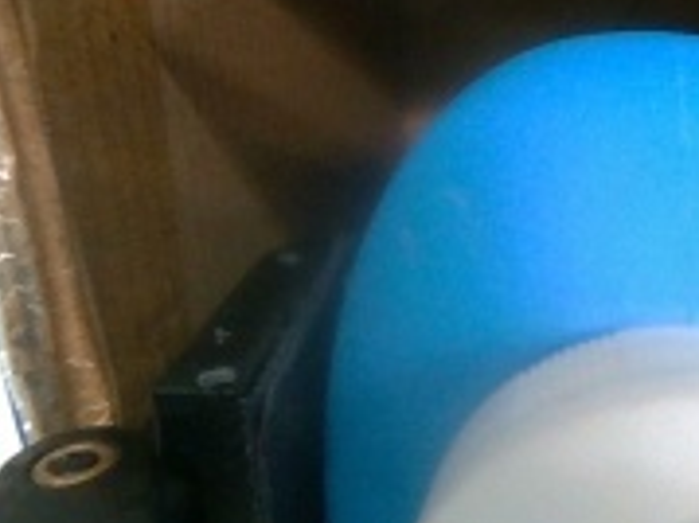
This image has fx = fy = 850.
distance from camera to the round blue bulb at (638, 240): 0.067 meters.
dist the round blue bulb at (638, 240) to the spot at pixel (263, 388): 0.034 meters.
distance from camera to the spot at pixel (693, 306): 0.065 meters.
